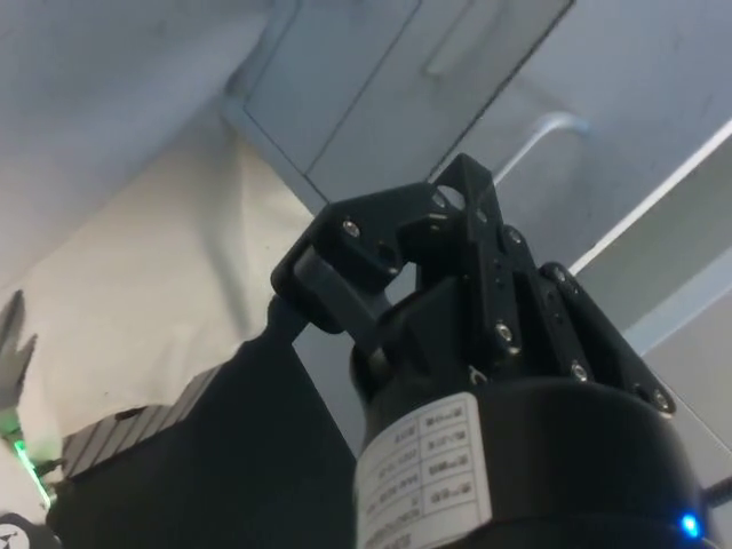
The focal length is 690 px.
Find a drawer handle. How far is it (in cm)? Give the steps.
Pixel: (461, 39)
Endpoints: (451, 26), (476, 44)
Size in pixels = sqrt((476 - 451)^2 + (44 - 26)^2) = 31 px
True size ≈ 1.9 cm
Depth = focal length * true size / size in pixels = 690 * 1.9 / 31 = 42.3 cm
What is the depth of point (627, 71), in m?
0.368
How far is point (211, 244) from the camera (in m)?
0.710
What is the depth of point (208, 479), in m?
1.124
